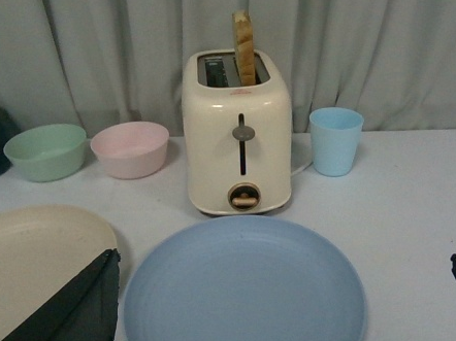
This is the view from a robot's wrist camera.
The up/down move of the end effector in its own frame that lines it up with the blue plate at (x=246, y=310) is 25 centimeters down.
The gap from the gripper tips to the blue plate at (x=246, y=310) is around 32 centimeters.
